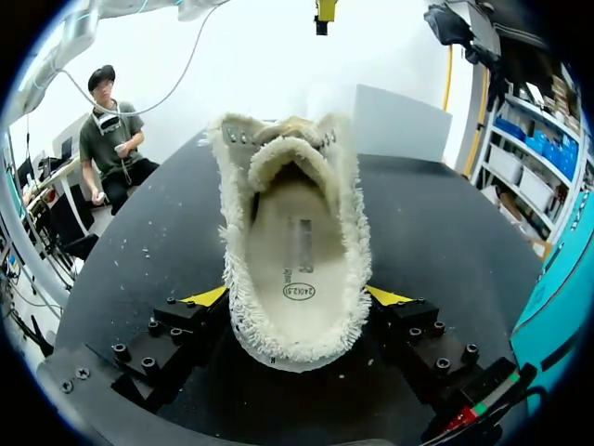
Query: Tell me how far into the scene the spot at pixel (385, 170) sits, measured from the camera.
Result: About 0.306 metres.
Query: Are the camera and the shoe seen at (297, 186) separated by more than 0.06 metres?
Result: Yes.
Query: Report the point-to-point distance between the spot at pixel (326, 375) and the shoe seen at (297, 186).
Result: About 0.134 metres.
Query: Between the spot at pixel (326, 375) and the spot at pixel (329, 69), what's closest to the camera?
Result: The spot at pixel (326, 375).
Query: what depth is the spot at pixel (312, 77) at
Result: About 1.194 metres.
